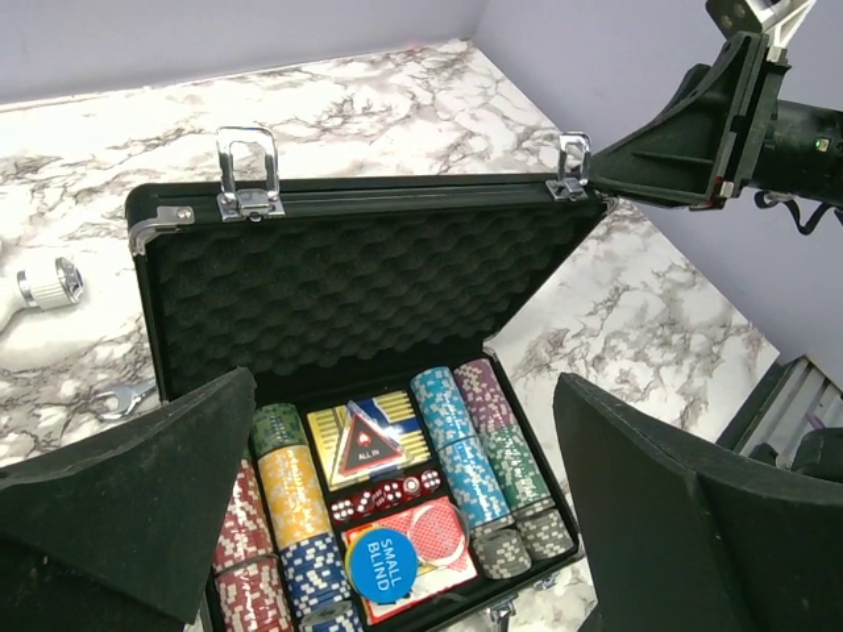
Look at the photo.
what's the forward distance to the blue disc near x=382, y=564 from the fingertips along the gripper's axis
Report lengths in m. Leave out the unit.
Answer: 0.02
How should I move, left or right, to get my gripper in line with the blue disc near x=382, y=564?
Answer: left
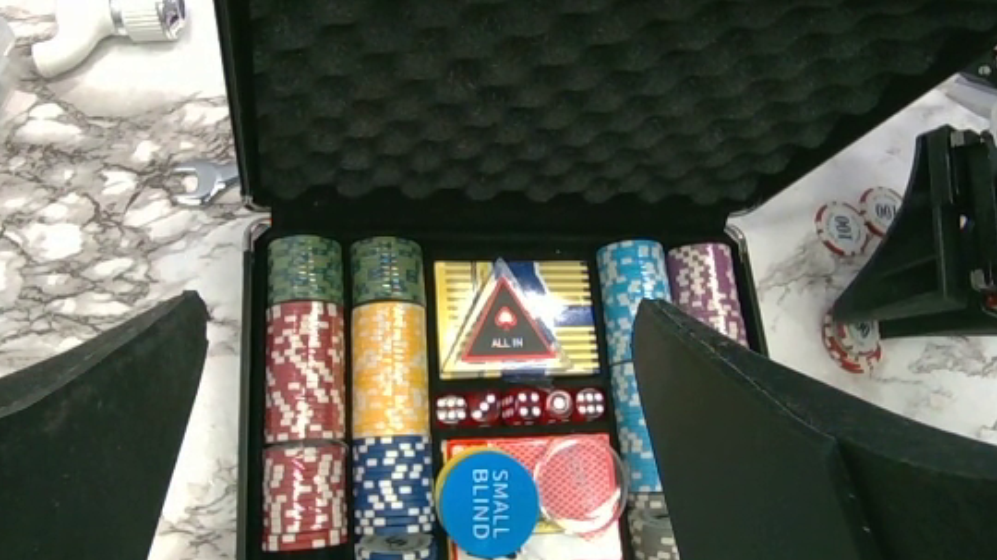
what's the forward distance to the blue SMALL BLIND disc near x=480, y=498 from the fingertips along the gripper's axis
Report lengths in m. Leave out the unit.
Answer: 0.04
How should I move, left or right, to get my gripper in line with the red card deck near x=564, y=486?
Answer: right
